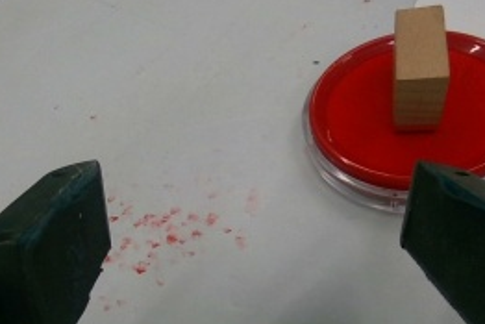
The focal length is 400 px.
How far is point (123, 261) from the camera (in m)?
0.160
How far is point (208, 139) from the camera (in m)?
0.183
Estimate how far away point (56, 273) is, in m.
0.077
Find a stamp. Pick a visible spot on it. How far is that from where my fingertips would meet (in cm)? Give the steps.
Where the fingertips would meet: pixel (253, 193), depth ≈ 10.8 cm
Stamp: pixel (421, 67), depth ≈ 12.1 cm
Ahead = object depth − fingertip depth = 12.1 − 10.8 = 1.3 cm
Right of the fingertips ≈ 5.2 cm
Down from the fingertips ≈ -3.9 cm
Total distance = √(ahead² + right² + down²) = √(1.3² + 5.2² + (-3.9)²) = 6.6 cm
